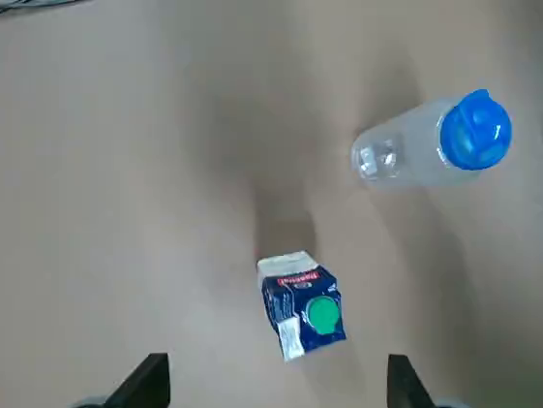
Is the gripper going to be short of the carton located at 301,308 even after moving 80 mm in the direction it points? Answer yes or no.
yes

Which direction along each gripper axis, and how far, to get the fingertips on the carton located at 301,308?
Move 5 mm right, 45 mm down and 207 mm forward.

